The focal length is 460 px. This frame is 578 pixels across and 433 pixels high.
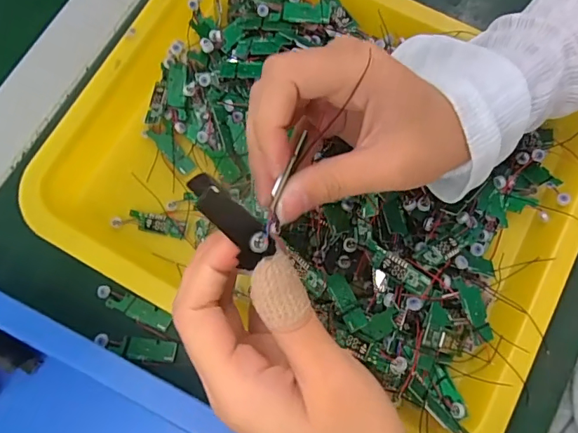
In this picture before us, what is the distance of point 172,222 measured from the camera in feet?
1.047

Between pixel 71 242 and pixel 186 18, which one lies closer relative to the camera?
pixel 71 242

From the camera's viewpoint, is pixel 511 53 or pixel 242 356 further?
pixel 511 53

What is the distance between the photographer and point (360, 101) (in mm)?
179

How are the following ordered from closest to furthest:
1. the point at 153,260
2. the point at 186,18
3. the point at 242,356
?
the point at 242,356
the point at 153,260
the point at 186,18

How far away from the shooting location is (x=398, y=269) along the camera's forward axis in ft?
0.843

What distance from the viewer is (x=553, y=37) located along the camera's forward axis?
23.5cm

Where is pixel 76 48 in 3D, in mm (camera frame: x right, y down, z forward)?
(-160, -128, 355)

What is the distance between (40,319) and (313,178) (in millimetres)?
195

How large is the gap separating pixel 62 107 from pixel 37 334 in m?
0.167

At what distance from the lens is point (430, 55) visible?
24.9cm

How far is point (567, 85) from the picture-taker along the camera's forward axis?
9.51 inches

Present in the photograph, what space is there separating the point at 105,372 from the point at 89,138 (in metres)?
0.153

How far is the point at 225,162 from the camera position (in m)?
0.322

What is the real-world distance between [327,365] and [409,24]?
25.0 cm

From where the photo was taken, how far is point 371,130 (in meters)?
0.189

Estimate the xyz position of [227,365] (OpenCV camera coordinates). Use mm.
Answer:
(-21, 52, 168)

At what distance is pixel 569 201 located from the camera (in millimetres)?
279

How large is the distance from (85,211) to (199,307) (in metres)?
0.176

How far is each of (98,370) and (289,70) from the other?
20.8 cm

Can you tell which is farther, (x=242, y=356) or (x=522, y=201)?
(x=522, y=201)

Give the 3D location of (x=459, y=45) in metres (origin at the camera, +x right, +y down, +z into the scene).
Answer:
(0.094, -0.093, 0.241)

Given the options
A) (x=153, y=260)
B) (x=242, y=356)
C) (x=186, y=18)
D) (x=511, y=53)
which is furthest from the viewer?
(x=186, y=18)
